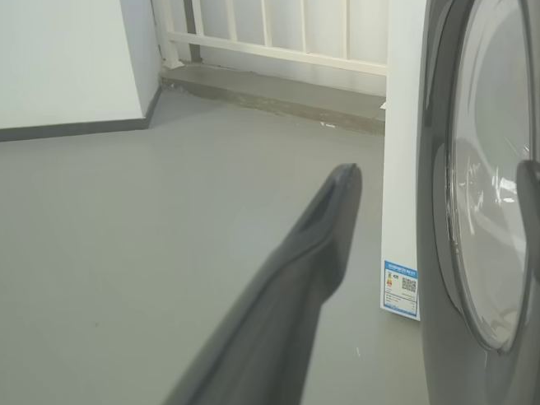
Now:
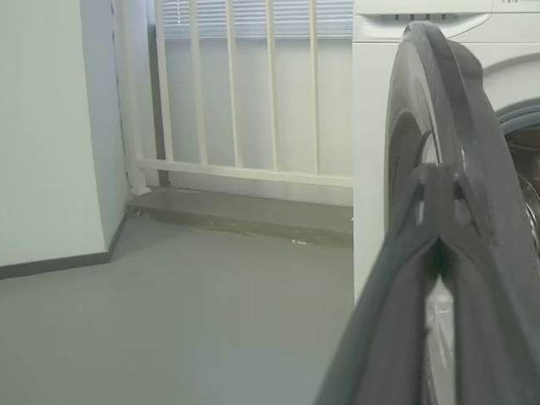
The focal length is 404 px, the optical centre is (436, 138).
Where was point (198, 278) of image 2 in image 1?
[232, 150]
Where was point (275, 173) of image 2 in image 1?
[304, 55]
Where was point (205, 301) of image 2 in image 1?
[238, 170]
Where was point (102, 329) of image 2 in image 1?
[144, 187]
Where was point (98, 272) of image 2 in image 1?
[137, 137]
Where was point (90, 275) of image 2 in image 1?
[130, 139]
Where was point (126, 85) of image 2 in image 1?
out of view
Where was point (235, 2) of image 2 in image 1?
out of view
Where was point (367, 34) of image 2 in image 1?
out of view
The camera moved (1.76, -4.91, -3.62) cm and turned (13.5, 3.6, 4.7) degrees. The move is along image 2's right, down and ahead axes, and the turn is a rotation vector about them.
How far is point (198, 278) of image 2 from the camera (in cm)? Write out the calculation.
Match in image 1: (232, 150)
Lens distortion: small
Without the rotation = (232, 150) rotated by (-13.5, -3.6, -4.7) degrees = (195, 269)
Disparity in y = 269 - 278 = -9 px, too small to triangulate
Depth ≈ 135.8 cm
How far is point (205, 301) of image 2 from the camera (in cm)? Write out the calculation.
Match in image 1: (238, 170)
Lens distortion: small
Without the rotation = (238, 170) rotated by (-13.5, -3.6, -4.7) degrees = (201, 292)
Disparity in y = 292 - 301 = -9 px, too small to triangulate
Depth ≈ 122.6 cm
